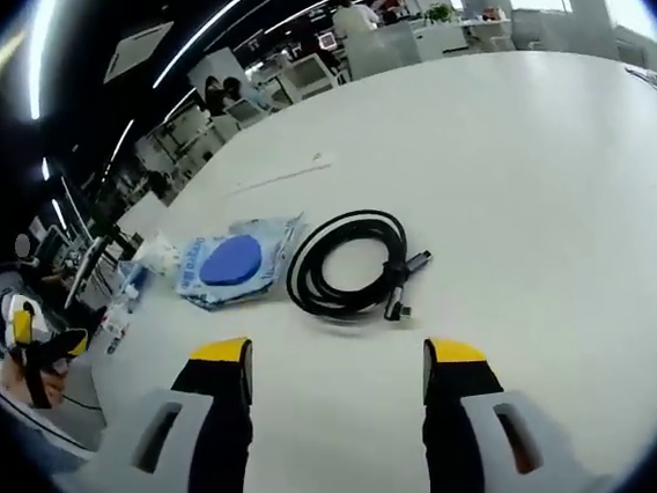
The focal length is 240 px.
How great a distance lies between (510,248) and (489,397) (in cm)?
14.0

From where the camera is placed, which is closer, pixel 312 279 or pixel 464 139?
pixel 312 279

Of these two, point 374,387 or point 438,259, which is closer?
point 374,387

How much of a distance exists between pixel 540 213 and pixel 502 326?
0.360 feet

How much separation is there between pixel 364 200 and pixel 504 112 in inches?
10.53

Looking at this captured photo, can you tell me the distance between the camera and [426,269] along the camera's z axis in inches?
7.12

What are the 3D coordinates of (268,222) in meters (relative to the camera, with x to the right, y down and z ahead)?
(-0.076, -0.030, 0.303)

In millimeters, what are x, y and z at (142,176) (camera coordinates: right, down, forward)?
(-4020, -1427, 3984)

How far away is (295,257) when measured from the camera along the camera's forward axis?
0.235 meters

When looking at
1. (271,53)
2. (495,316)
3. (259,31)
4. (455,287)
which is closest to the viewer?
(495,316)

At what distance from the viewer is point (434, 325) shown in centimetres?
15.0

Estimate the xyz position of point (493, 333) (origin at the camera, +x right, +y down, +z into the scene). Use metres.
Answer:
(0.106, 0.058, 0.125)

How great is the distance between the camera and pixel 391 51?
1.055 metres

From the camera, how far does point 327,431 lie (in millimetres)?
132

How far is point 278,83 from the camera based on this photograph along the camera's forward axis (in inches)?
111.07

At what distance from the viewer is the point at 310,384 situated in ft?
0.530

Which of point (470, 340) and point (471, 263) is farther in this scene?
point (471, 263)

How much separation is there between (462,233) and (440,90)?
1.277 feet

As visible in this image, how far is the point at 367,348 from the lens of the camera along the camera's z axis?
6.39 inches

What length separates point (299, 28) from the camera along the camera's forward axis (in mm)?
2232

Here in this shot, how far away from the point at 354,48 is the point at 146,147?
507.3 cm

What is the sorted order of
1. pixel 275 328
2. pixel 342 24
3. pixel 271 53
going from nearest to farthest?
pixel 275 328, pixel 342 24, pixel 271 53

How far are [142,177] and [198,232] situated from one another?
532.5 cm
